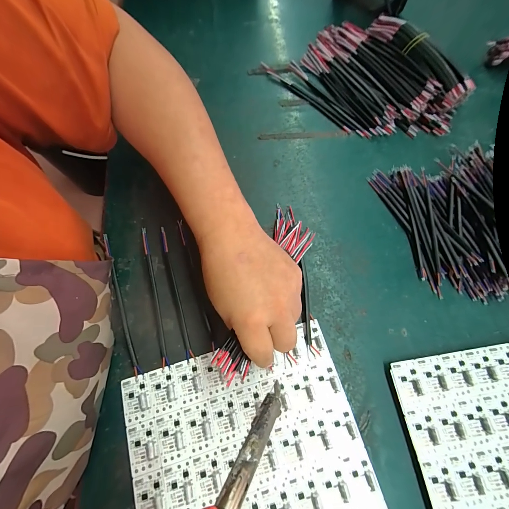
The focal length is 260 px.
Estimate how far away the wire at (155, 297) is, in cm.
26.6
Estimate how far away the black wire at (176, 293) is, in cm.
27.3
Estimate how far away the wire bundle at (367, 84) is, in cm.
37.0
